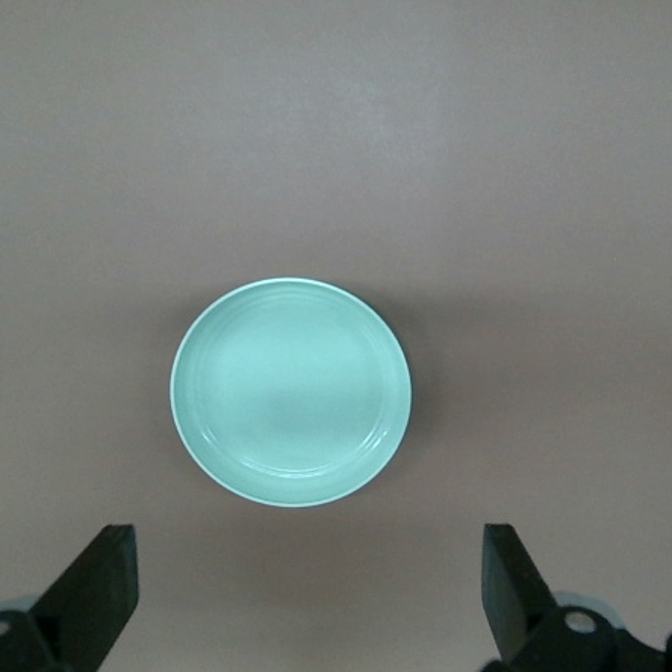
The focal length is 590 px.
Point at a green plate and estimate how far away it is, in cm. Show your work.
Pixel: (291, 383)
Endpoints: (170, 392), (410, 392)
Size in the image = 410 − 170 = 240 px
True size ≈ 19.7 cm
Distance = focal length × true size / size in the image = 590 × 19.7 / 240 = 48.4 cm
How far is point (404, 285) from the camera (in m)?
0.487
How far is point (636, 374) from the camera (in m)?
0.504
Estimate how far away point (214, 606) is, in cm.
54.3
